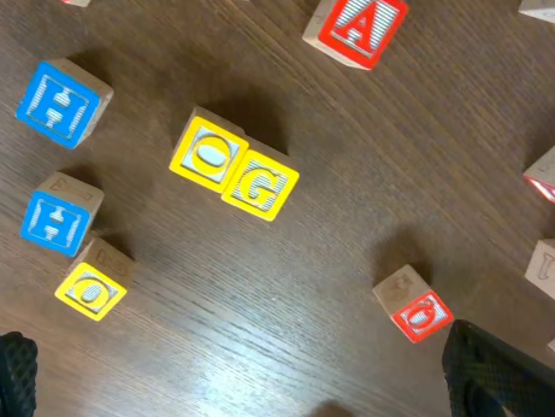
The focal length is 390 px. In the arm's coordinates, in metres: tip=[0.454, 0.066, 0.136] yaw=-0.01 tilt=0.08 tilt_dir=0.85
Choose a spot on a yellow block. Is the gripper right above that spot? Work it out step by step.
Yellow block: pixel (264, 181)
Going straight down, the gripper lands at: (214, 193)
Error right in the image: about 0.026 m
Error up in the image: about 0.006 m
Image right, in the arm's axes = (cos(yaw), sin(yaw)) = (cos(-0.01), sin(-0.01)) = (1.000, -0.010)
Image up, in the arm's axes = (-sin(yaw), cos(yaw)) = (0.010, 1.000)
Move = error right * image right + error up * image up = 0.026 * (1.000, -0.010) + 0.006 * (0.010, 1.000) = (0.026, 0.006) m
Target = tip + move = (0.454, 0.066) + (0.026, 0.006) = (0.480, 0.072) m
Distance to move = sqrt(0.026^2 + 0.006^2) = 0.027 m
Lined up (within 0.02 m)? 0.027 >= 0.02, so no
